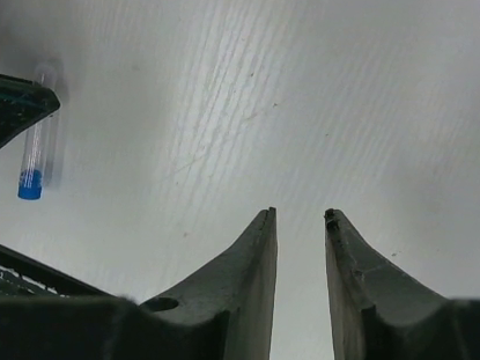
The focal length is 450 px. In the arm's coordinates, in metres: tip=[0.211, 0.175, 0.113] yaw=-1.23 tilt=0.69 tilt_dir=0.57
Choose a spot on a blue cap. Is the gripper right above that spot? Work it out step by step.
Blue cap: pixel (30, 183)
Spot straight below the gripper: (338, 156)
Gap right in the picture ≈ -0.191 m
Gap up in the picture ≈ -0.022 m
Picture right, in the arm's axes = (cos(yaw), sin(yaw)) = (cos(-1.23), sin(-1.23)) = (0.334, -0.942)
Picture up, in the arm's axes = (-sin(yaw), cos(yaw)) = (0.942, 0.334)
Move = gap right × picture right + gap up × picture up = -0.191 × (0.334, -0.942) + (-0.022) × (0.942, 0.334) = (-0.085, 0.173) m
Goal = tip + move = (0.211, 0.175) + (-0.085, 0.173) = (0.126, 0.348) m
Distance to move = √((-0.085)² + 0.173²) = 0.193 m
Lined up (within 0.02 m)? 0.193 ≥ 0.02, so no
